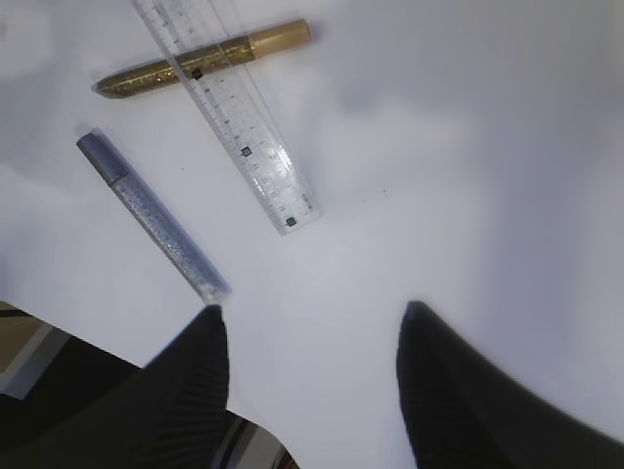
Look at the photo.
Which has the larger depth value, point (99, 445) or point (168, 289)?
point (168, 289)
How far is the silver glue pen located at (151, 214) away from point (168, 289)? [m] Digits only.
0.053
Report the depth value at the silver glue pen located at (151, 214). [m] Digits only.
0.296
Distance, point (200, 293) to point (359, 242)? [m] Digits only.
0.106
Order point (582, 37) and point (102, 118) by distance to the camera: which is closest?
point (582, 37)
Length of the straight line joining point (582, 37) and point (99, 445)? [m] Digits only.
0.278
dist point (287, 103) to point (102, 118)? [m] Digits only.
0.118
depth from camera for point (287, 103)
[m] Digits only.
0.277
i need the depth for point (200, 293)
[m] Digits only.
0.305
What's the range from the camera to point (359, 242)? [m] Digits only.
0.289
